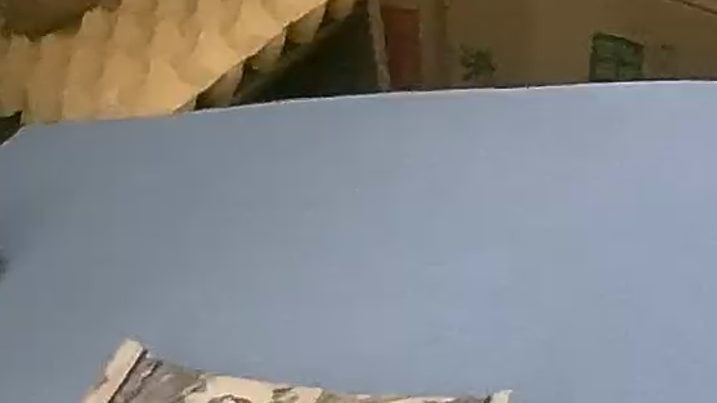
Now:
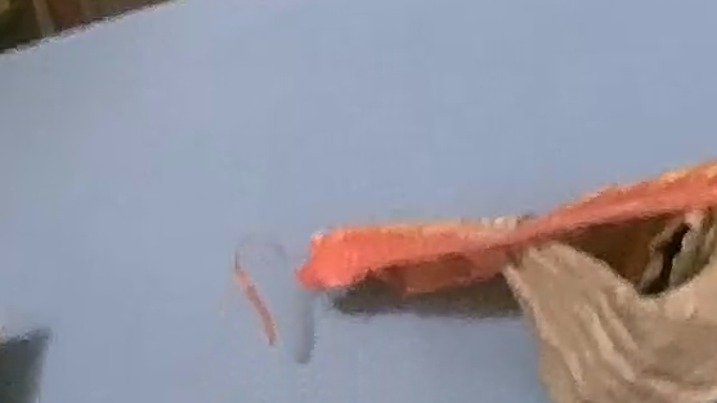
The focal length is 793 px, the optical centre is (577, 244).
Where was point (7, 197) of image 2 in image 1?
[461, 255]
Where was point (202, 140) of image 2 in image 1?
[685, 248]
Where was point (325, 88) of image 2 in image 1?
out of view
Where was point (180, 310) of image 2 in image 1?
out of view
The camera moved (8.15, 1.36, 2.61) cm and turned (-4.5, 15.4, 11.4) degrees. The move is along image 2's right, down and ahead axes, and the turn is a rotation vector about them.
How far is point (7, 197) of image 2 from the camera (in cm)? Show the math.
In image 1: (461, 255)
Lens distortion: too large to triangulate
Depth by eye ~ 20.7 cm
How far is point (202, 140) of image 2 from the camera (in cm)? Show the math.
In image 1: (685, 248)
Lens distortion: too large to triangulate
Depth by eye ~ 22.6 cm
